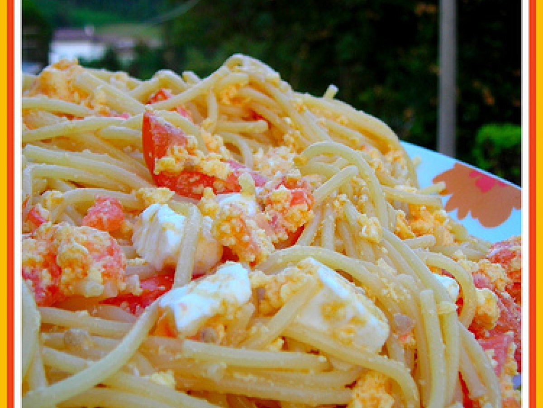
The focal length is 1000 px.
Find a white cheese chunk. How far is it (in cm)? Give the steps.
Pixel: (344, 312)
Edges: (303, 261), (383, 343)
Apparent size = √((383 - 303)² + (343 - 261)²) = 115 px
Real size ≈ 2.8 cm
Depth = focal length × real size / apparent size = 1000 × 2.8 / 115 = 24.3 cm
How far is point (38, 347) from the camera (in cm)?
23.6
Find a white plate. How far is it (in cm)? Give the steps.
Pixel: (472, 194)
Edges: (402, 143), (521, 231)
Apparent size = √((521 - 402)² + (231 - 143)²) = 148 px
Real size ≈ 5.2 cm
Depth = focal length × real size / apparent size = 1000 × 5.2 / 148 = 35.1 cm
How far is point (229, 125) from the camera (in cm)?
32.7
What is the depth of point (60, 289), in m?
0.24
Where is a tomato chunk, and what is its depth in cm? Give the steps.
Pixel: (186, 177)
Edges: (141, 137), (260, 186)
Apparent size = √((260 - 141)² + (186 - 137)²) = 129 px
Real size ≈ 3.6 cm
Depth = focal length × real size / apparent size = 1000 × 3.6 / 129 = 27.9 cm
